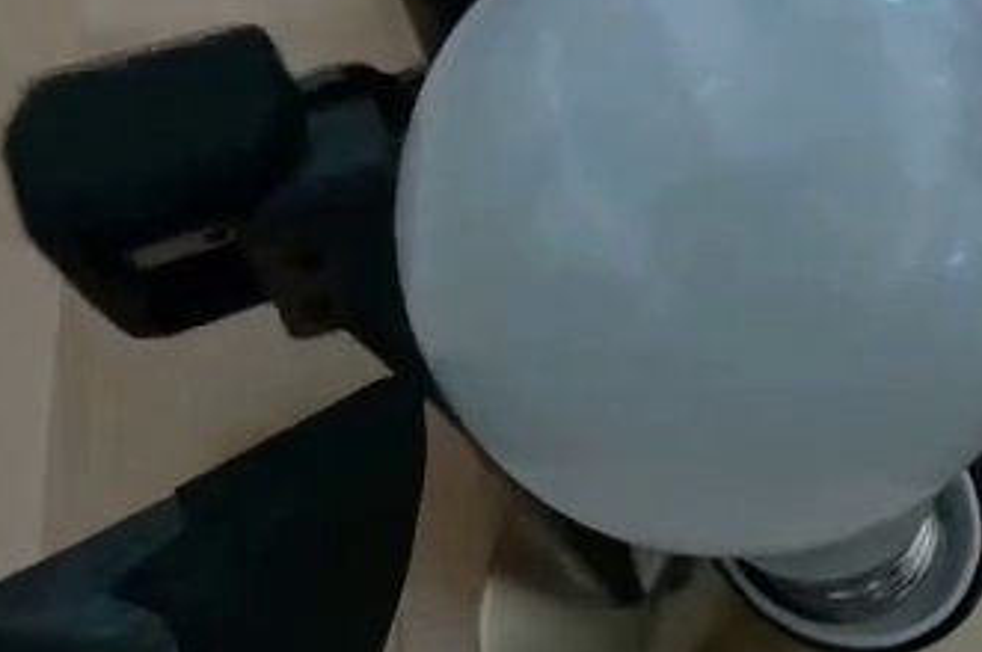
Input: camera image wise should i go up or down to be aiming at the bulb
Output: up
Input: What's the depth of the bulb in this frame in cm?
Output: 7.5
